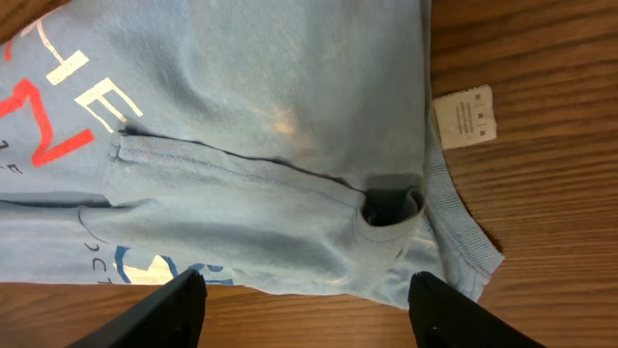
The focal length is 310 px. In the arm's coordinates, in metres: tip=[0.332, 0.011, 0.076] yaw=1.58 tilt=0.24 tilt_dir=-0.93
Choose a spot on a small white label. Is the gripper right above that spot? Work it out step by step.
Small white label: at (464, 107)
Spot straight below the gripper: (334, 171)
Gap right in the image ≈ 0.054 m
Gap up in the image ≈ 0.032 m
Image right, in the arm's axes = (cos(yaw), sin(yaw)) = (cos(1.58), sin(1.58)) = (-0.009, 1.000)
Image up, in the arm's axes = (-sin(yaw), cos(yaw)) = (-1.000, -0.009)
Move = gap right · image right + gap up · image up = 0.054 · (-0.009, 1.000) + 0.032 · (-1.000, -0.009) = (-0.032, 0.054) m
Target = tip + move = (0.332, 0.011) + (-0.032, 0.054) = (0.300, 0.065) m
Distance to move = √((-0.032)² + 0.054²) = 0.063 m
Lined up (within 0.02 m)? 0.063 ≥ 0.02, so no
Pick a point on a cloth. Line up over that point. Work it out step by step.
Cloth: at (219, 150)
Spot straight below the gripper: (334, 171)
Gap right in the image ≈ -0.059 m
Gap up in the image ≈ 0.004 m
Image right, in the arm's axes = (cos(yaw), sin(yaw)) = (cos(1.58), sin(1.58)) = (-0.009, 1.000)
Image up, in the arm's axes = (-sin(yaw), cos(yaw)) = (-1.000, -0.009)
Move = gap right · image right + gap up · image up = -0.059 · (-0.009, 1.000) + 0.004 · (-1.000, -0.009) = (-0.003, -0.059) m
Target = tip + move = (0.332, 0.011) + (-0.003, -0.059) = (0.329, -0.048) m
Distance to move = √((-0.003)² + (-0.059)²) = 0.059 m
Lined up before the move (within 0.02 m)? 0.059 ≥ 0.02, so no
